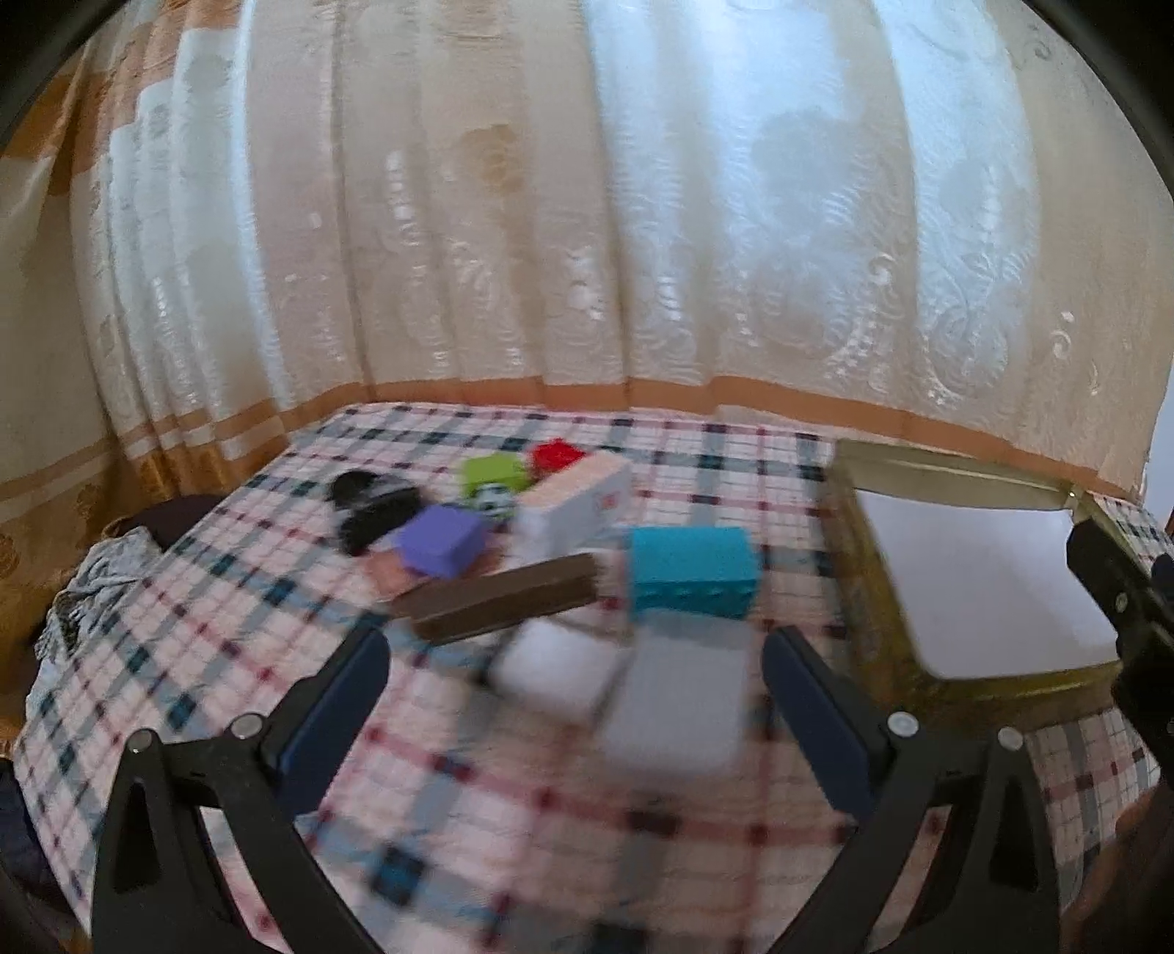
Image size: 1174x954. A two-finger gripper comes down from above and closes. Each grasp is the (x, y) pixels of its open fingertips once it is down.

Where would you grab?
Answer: [[362, 599], [508, 553]]

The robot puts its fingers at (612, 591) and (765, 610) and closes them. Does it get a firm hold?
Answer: Yes

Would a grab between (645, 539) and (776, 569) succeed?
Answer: No

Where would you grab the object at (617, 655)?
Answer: [[604, 619], [761, 660]]

